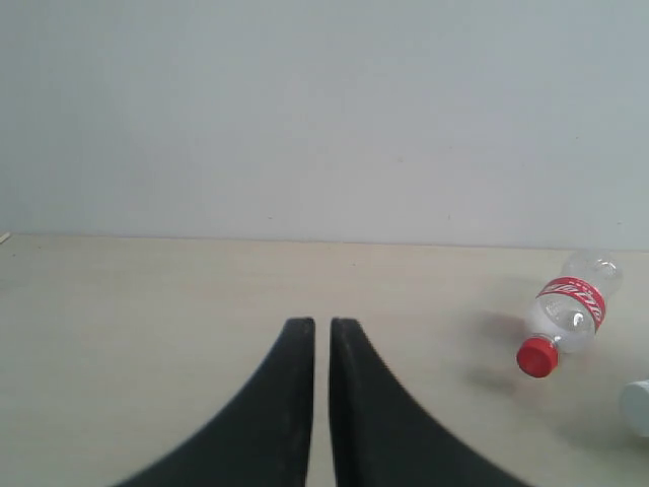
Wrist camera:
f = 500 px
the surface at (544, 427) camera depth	407 mm
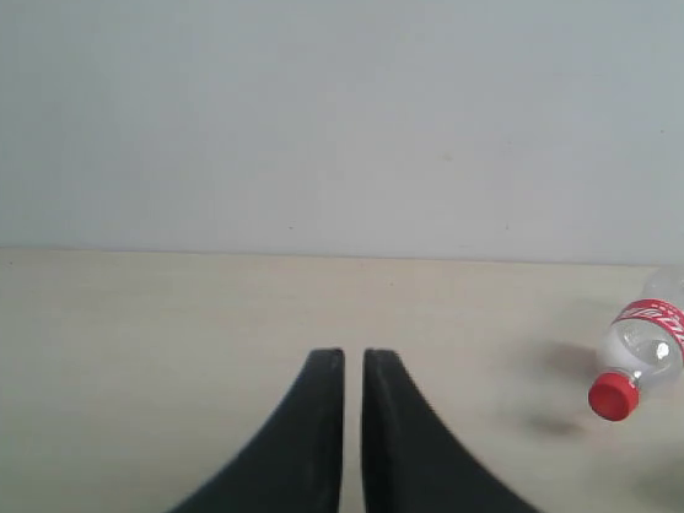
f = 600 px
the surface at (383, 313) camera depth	598 mm
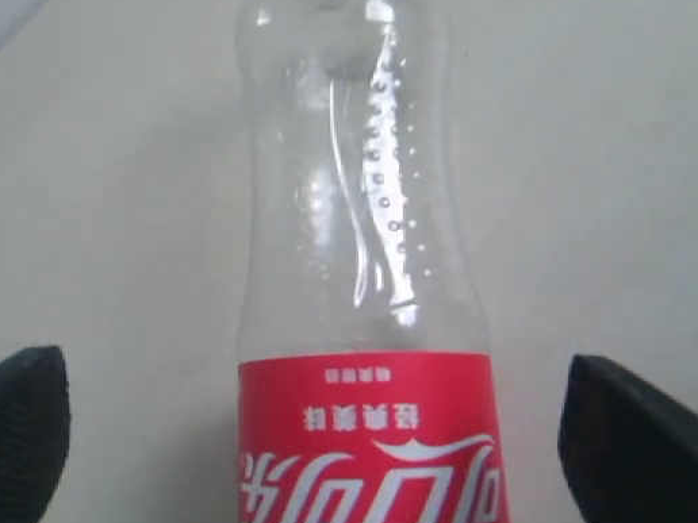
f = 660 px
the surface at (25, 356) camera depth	109 mm
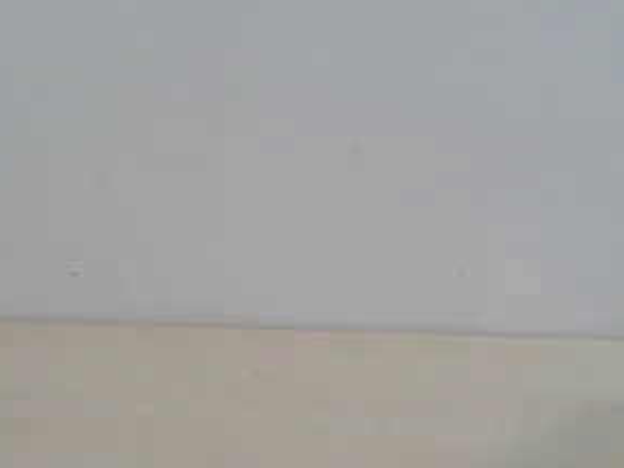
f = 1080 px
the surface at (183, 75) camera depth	624 mm
